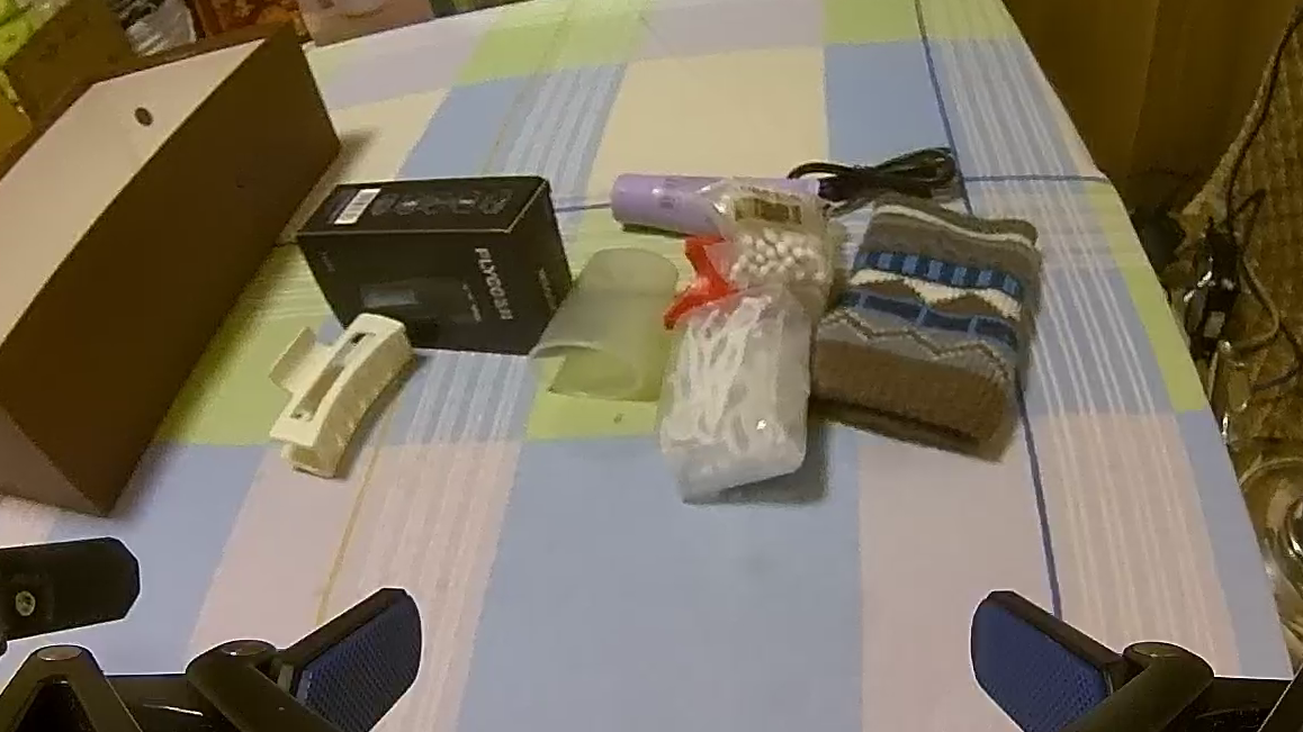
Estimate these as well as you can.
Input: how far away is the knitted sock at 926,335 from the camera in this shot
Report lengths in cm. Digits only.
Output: 34.7
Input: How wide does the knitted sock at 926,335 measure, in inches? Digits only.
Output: 3.4
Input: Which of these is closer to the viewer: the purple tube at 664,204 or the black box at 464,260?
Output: black box
